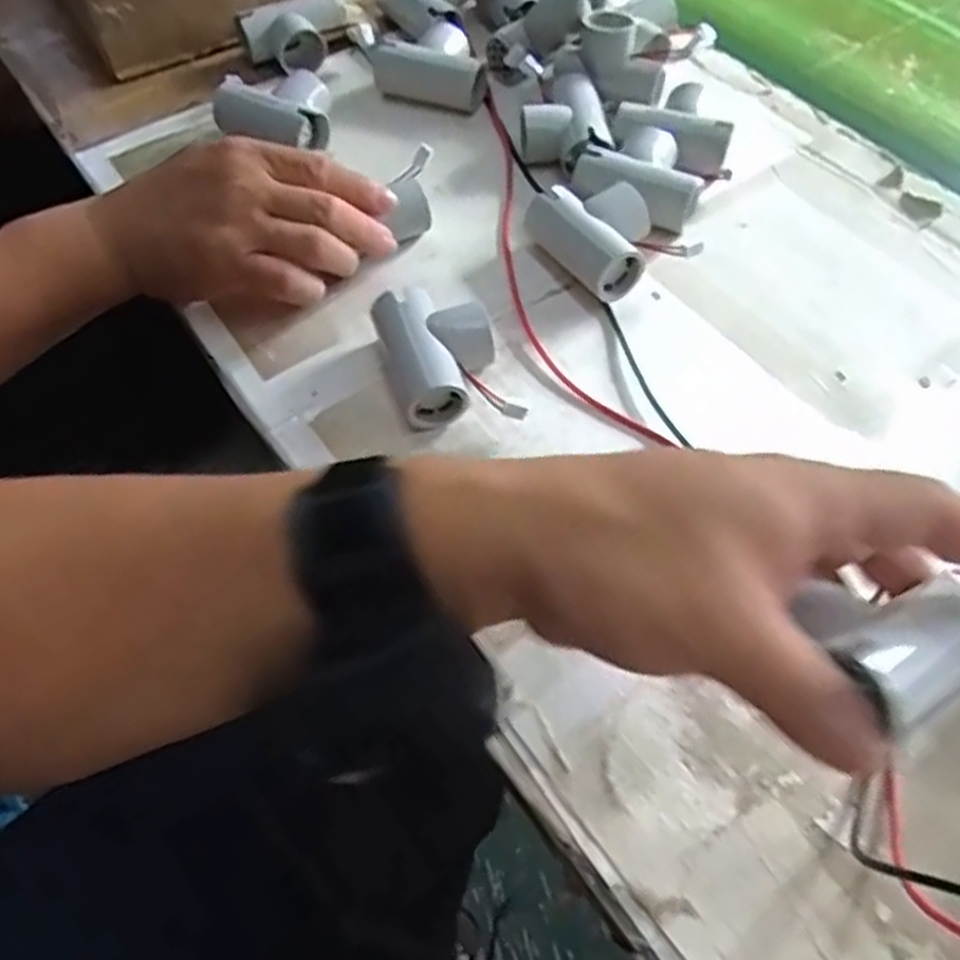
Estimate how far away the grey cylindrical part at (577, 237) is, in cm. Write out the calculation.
Edge pixels: (532, 197), (632, 288)
Physical size ≈ 7.9 cm
Size in pixels = √((632 − 532)² + (288 − 197)²) = 135 px
Focal length ≈ 830 px
Distance from the camera = focal length × physical size ÷ size in pixels = 830 × 7.9 ÷ 135 = 48.6 cm
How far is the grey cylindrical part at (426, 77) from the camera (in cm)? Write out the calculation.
Edge pixels: (369, 61), (486, 88)
Physical size ≈ 8.4 cm
Size in pixels = √((486 − 369)² + (88 − 61)²) = 120 px
Distance from the camera = focal length × physical size ÷ size in pixels = 830 × 8.4 ÷ 120 = 58.1 cm
